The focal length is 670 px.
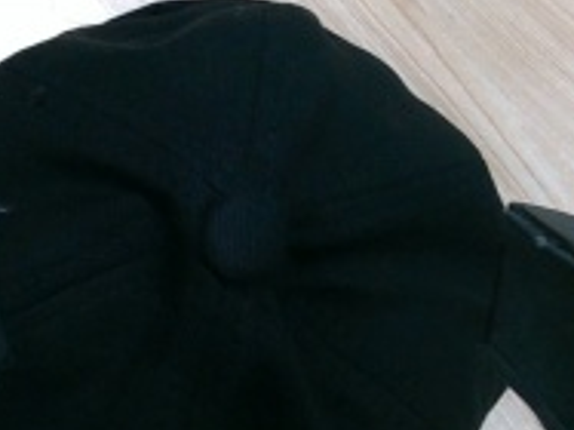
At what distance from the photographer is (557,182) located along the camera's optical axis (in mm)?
268

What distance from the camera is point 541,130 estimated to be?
27.1 centimetres

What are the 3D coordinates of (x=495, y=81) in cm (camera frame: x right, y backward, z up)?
(7.9, -27.0, 5.2)

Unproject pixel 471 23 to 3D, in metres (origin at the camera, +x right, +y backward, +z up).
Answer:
(0.071, -0.272, 0.075)

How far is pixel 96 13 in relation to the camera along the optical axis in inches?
9.39

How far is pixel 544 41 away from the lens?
27.7cm

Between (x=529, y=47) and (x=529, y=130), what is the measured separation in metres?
0.03

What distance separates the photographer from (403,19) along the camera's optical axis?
0.27m

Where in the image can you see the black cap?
(216,274)

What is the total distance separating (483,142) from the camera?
0.26m

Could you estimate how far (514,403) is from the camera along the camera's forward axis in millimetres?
249

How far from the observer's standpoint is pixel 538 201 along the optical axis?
0.27 meters
